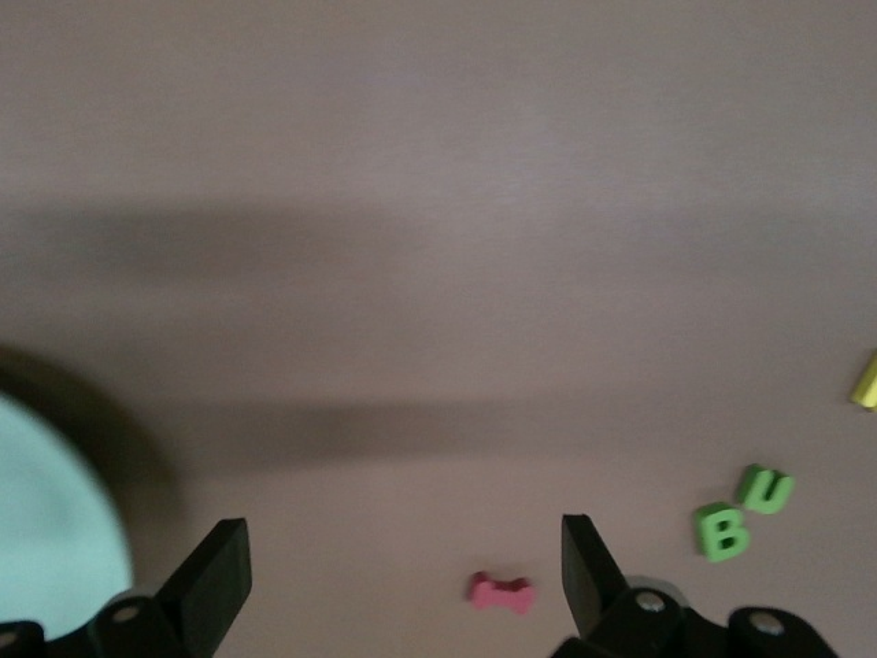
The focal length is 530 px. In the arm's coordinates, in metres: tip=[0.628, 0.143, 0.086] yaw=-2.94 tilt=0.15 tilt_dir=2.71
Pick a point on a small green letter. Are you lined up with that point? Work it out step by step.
Small green letter: pixel (722, 535)
Where the gripper would land: (392, 417)
Gap right in the picture ≈ 0.179 m
Gap up in the picture ≈ -0.079 m
Picture right, in the arm's axes = (cos(yaw), sin(yaw)) = (cos(-2.94), sin(-2.94)) = (-0.980, -0.200)
Picture up, in the arm's axes = (-sin(yaw), cos(yaw)) = (0.200, -0.980)
Move = gap right × picture right + gap up × picture up = 0.179 × (-0.980, -0.200) + (-0.079) × (0.200, -0.980) = (-0.191, 0.042) m
Goal = tip + move = (0.628, 0.143) + (-0.191, 0.042) = (0.437, 0.185) m
Length of the move = √((-0.191)² + 0.042²) = 0.196 m
Lined up (within 0.02 m)? 0.196 ≥ 0.02, so no
